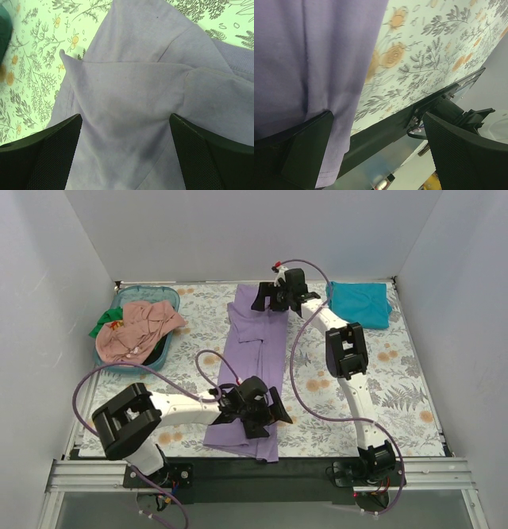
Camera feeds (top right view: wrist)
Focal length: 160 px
Is the cloth at pixel (x=313, y=59) left or right of the gripper, and by how much?
Left 4.1 centimetres
